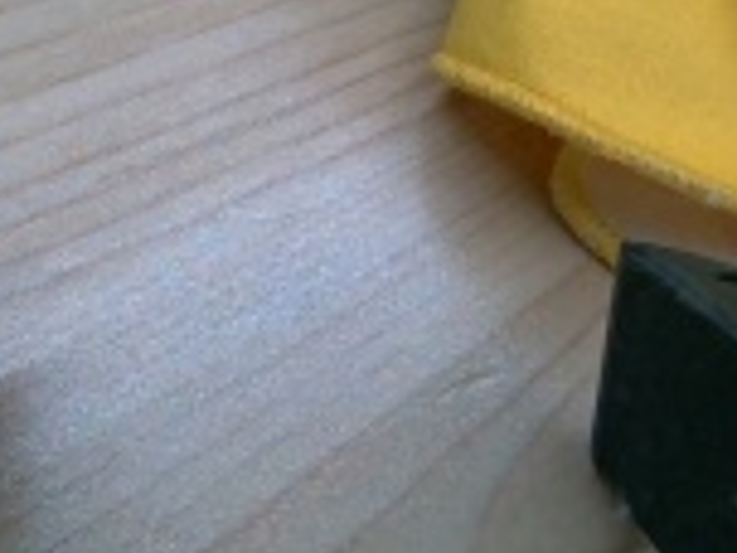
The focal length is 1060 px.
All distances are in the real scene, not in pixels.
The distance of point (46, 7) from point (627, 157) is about 0.072 m.
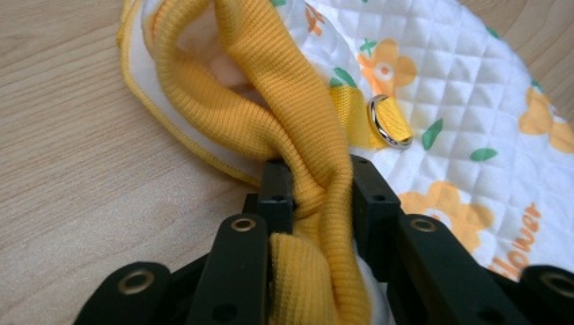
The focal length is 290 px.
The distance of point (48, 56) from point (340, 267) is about 0.150 m.
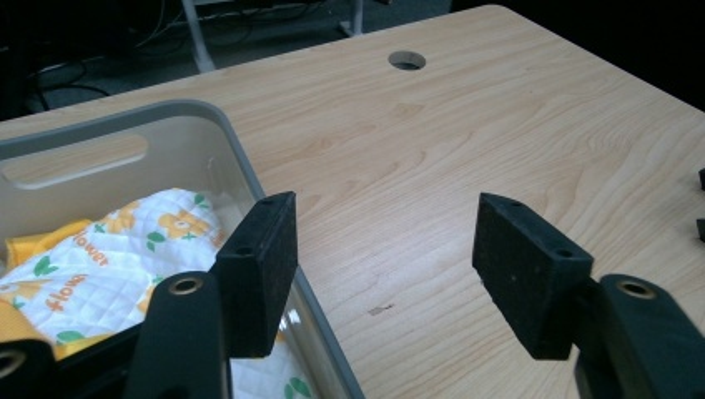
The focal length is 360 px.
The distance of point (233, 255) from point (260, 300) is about 0.011 m.
